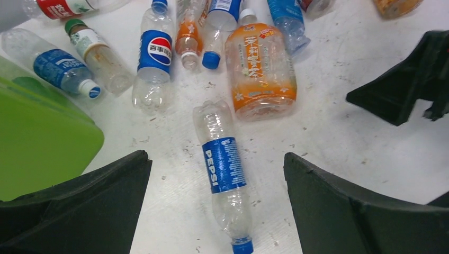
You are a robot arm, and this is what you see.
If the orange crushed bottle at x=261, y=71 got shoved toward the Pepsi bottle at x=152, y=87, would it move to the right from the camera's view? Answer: no
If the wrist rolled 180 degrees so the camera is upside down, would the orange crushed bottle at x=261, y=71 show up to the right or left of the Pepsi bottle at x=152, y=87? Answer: left
